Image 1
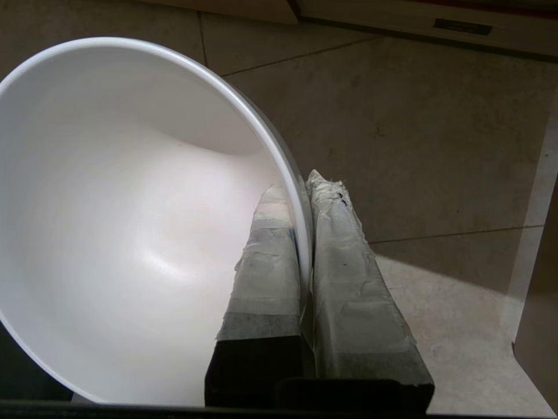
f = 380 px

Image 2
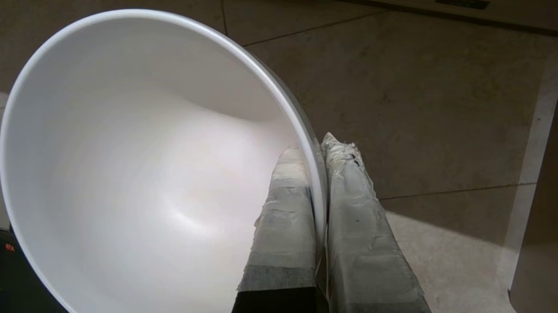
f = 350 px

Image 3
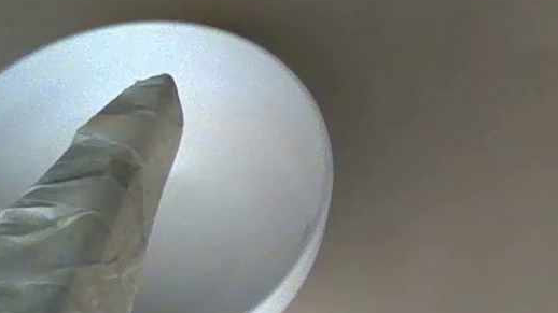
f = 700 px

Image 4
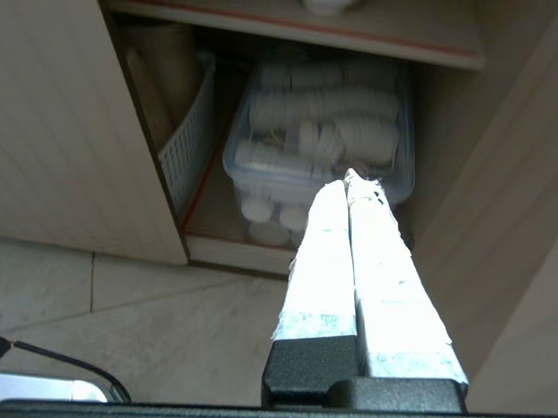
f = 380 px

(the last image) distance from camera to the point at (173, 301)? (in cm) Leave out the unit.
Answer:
77.4
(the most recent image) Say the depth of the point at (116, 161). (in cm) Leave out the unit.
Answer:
53.6
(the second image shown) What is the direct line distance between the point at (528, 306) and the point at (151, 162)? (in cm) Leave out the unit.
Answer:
56.7
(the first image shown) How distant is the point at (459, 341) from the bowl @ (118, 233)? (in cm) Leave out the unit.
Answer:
61.7
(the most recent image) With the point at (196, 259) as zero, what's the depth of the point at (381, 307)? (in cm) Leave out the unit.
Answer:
-69.1
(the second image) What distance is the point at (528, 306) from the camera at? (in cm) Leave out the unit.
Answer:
48.2
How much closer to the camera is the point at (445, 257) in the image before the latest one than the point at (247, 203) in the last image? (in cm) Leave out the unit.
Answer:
40.8
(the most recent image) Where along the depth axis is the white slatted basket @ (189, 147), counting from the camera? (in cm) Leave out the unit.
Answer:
73.7
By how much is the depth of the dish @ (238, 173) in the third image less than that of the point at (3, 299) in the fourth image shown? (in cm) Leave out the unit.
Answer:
51.0
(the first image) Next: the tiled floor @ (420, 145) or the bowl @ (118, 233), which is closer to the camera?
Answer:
bowl
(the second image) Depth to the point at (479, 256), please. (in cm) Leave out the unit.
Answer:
59.3
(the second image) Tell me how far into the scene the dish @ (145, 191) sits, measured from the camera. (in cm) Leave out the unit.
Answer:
16.6
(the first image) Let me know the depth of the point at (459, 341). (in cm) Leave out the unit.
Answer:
61.6
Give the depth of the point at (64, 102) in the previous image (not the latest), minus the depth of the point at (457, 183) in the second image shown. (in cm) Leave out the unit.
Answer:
-34.6
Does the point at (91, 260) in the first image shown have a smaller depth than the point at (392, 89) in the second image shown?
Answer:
yes
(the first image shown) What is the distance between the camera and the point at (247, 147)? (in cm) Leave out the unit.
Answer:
14.3
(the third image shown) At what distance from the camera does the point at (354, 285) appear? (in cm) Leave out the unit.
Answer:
25.6
